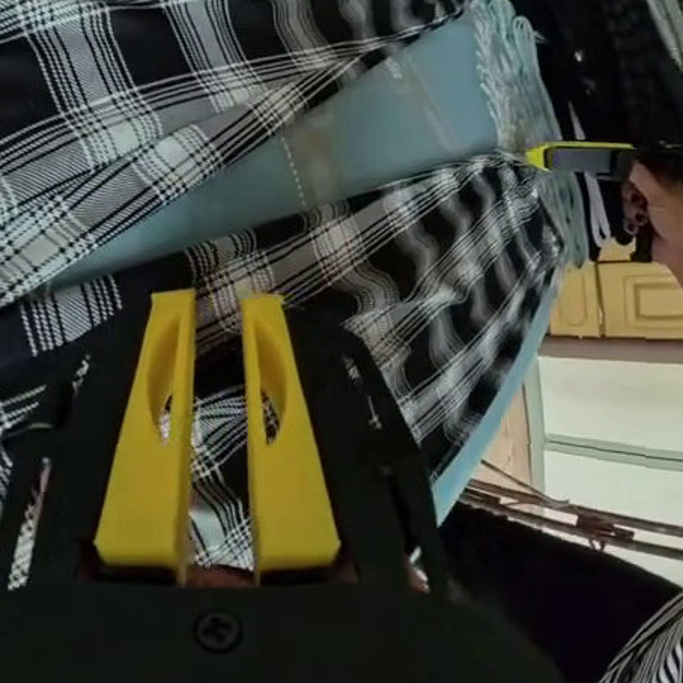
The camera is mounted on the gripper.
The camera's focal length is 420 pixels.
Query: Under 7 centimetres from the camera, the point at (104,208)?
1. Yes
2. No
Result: 2
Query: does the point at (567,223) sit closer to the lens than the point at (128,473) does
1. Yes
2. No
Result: 2
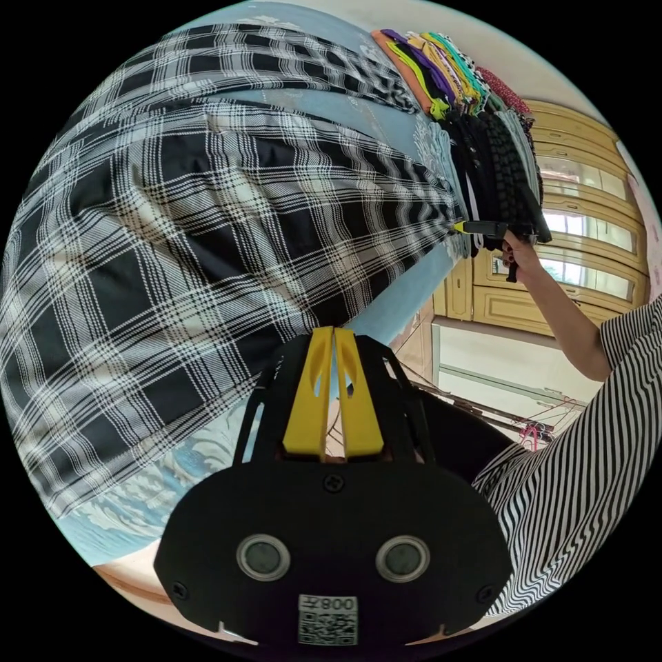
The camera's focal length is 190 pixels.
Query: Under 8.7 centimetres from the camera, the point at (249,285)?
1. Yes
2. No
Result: 2
